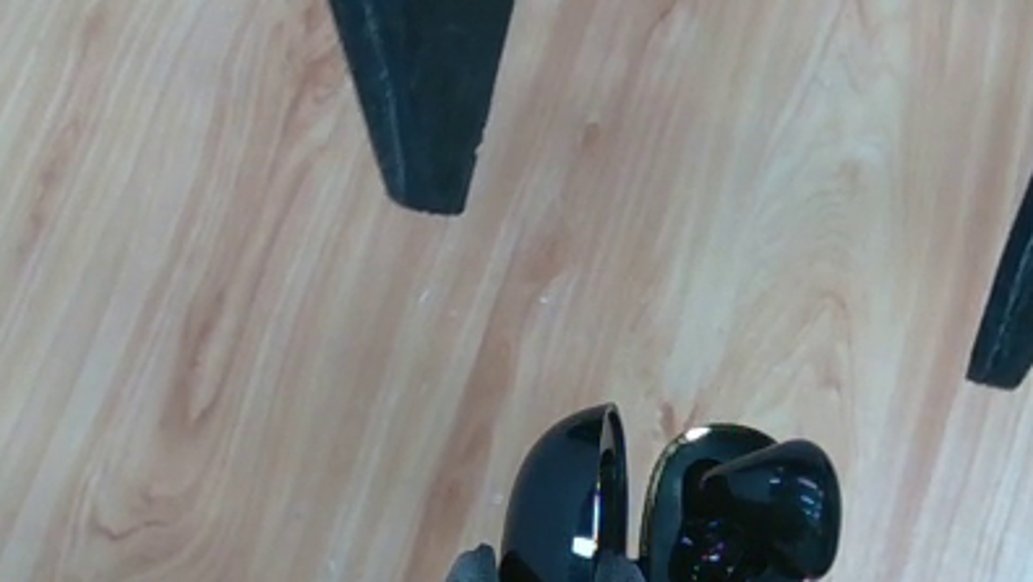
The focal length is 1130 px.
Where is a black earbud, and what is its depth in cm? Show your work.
Position in the image: (760, 502)
Edges: (737, 457), (763, 571)
Size in pixels = √((763 - 737)² + (571 - 457)²) = 117 px
Physical size ≈ 1.6 cm
Depth = focal length · physical size / size in pixels = 1130 · 1.6 / 117 = 15.5 cm
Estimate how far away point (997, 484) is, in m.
0.354
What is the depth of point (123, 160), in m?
0.402
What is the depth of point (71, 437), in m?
0.375
